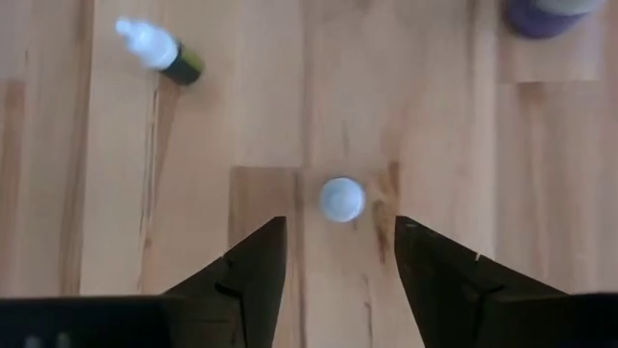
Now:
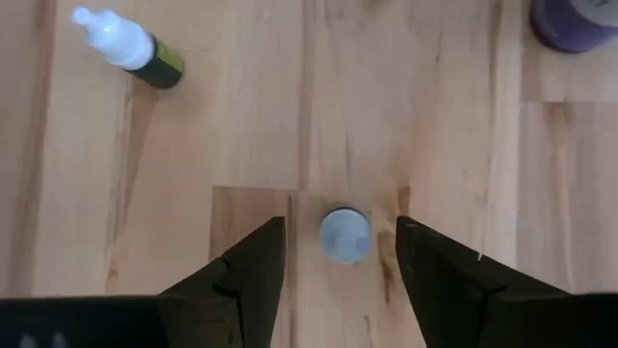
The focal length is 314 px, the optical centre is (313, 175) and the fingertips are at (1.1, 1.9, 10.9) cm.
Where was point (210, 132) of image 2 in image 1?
[225, 121]
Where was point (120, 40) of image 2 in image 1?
[151, 46]
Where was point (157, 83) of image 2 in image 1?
[180, 80]
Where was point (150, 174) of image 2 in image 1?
[176, 158]
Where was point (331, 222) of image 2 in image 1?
[330, 187]
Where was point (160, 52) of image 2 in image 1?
[183, 54]
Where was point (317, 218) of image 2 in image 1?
[320, 190]
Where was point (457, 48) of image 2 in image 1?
[439, 41]
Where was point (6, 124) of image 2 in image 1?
[55, 123]
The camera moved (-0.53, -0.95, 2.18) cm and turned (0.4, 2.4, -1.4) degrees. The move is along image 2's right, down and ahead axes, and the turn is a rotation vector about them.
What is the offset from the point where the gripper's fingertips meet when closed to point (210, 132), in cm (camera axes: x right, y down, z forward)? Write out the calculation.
Match in image 1: (225, 121)
Lens distortion: small
Corrected for the turn = (225, 121) rotated by (-0.4, -2.4, 1.4) degrees = (212, 120)
Shift in y = 120 − 132 = -12 px
Pixels from centre = 120 − 175 = -55 px
Depth = (focal length × move down − pixels from centre × move ahead) ÷ shift = (314 × (-0.95) − (-55) × 2.18) ÷ (-12) = (-298.3 − (-119.9)) ÷ (-12) = -178.4 ÷ (-12) = 14.9 cm
Right of the camera = (x − centre x) × depth ÷ focal length = (210 − 313) × 14.9 ÷ 314 = -4.9 cm
Down from the camera = (y − centre y) × depth ÷ focal length = (132 − 175) × 14.9 ÷ 314 = -2.0 cm
From the fingertips = (right, down, depth) − fingertips = (-4.9, -2.0, 14.9) − (1.1, 1.9, 10.9) = (-6.0, -3.9, 4.0) cm
Is that point where the fingertips would close? no
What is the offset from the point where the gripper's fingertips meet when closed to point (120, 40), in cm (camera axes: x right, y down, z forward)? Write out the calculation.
Match in image 1: (151, 46)
Lens distortion: small
Corrected for the turn = (151, 46) rotated by (-0.4, -2.4, 1.4) degrees = (138, 42)
Shift in x = 138 − 120 = 18 px
Pixels from centre = 138 − 313 = -175 px
Depth = (focal length × move right − pixels from centre × move ahead) ÷ shift = (314 × (-0.53) − (-175) × 2.18) ÷ 18 = (-166.42 − (-381.5)) ÷ 18 = 215.08 ÷ 18 = 11.9 cm
Right of the camera = (x − centre x) × depth ÷ focal length = (120 − 313) × 11.9 ÷ 314 = -7.3 cm
Down from the camera = (y − centre y) × depth ÷ focal length = (40 − 175) × 11.9 ÷ 314 = -5.1 cm
From the fingertips = (right, down, depth) − fingertips = (-7.3, -5.1, 11.9) − (1.1, 1.9, 10.9) = (-8.4, -7.0, 1.0) cm
Is that point where the fingertips would close? no
